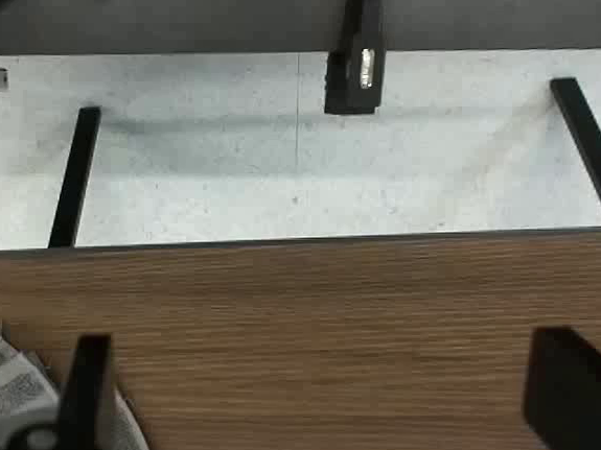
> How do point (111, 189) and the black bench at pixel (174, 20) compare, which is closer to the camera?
The black bench at pixel (174, 20) is nearer the lens.
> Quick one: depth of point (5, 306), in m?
Point (5, 306) sits about 0.447 m away.
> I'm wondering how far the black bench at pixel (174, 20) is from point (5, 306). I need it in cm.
About 19.7 cm apart.
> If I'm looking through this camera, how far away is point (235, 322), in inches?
It's 17.9 in away.
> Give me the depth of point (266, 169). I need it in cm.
Looks like 105.4 cm.
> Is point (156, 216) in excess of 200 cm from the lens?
No
